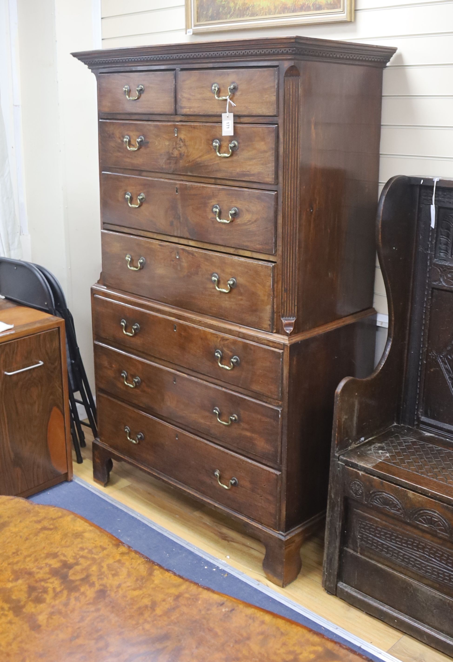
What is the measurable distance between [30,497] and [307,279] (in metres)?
1.59

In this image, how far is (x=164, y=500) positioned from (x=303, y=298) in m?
1.19

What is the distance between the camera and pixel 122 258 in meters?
2.59

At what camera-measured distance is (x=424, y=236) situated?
2213 millimetres

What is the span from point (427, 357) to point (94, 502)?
1.48 meters

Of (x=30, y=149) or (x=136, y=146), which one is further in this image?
(x=30, y=149)

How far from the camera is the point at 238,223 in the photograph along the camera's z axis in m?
2.12

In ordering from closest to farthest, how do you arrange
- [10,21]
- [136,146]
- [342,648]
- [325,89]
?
[342,648] < [325,89] < [136,146] < [10,21]

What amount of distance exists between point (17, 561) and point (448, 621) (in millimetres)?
1296

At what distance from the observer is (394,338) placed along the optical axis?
2.27 meters

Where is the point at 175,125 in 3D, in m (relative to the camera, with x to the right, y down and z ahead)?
(-0.17, -0.67, 2.24)

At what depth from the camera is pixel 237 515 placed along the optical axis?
2.37 meters

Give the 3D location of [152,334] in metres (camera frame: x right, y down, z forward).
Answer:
(-0.27, 0.01, 2.52)

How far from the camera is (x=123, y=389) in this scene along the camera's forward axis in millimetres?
2732

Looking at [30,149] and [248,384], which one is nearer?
[248,384]

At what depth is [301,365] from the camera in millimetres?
2141

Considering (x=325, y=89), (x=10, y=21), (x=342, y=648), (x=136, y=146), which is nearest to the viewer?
(x=342, y=648)

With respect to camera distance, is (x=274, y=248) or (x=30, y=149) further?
(x=30, y=149)

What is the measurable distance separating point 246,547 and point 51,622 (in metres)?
1.47

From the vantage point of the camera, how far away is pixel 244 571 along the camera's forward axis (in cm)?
240

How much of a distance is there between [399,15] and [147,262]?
1.17 metres

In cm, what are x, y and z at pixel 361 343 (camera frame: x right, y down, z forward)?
(48, 4, 241)

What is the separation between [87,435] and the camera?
11.4 ft
